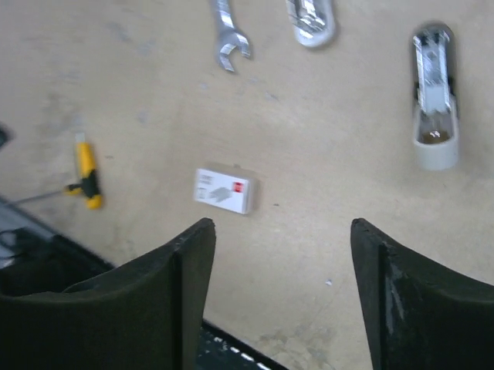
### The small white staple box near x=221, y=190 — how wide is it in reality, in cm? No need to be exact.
Approximately 3 cm

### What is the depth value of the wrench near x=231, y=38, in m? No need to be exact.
Approximately 0.29 m

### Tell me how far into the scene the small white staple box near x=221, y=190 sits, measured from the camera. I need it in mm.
Approximately 297 mm

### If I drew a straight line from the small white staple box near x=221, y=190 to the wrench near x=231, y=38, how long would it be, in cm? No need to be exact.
Approximately 13 cm

